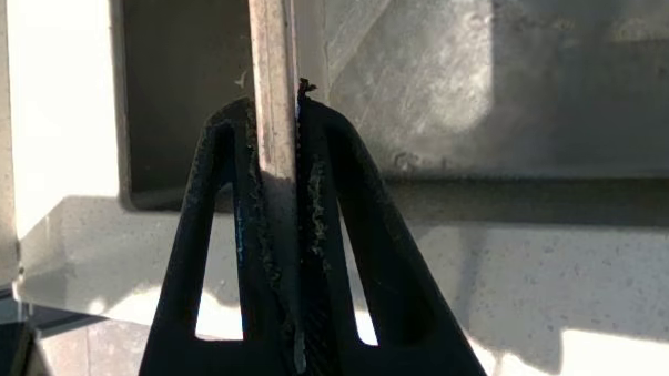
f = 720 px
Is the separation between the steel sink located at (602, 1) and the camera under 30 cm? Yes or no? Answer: No
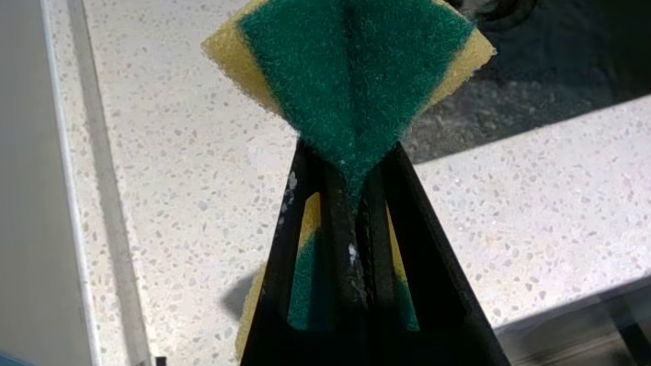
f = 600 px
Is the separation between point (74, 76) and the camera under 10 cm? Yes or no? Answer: No
